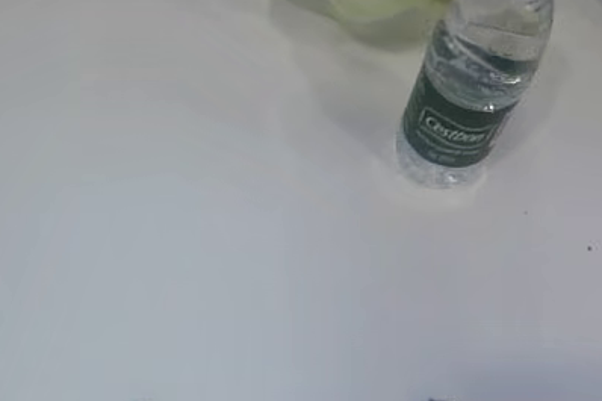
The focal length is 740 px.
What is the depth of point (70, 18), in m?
0.540
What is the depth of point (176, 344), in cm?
43.0
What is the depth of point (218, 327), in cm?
43.7
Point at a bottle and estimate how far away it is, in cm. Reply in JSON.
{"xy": [487, 44], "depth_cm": 38.4}
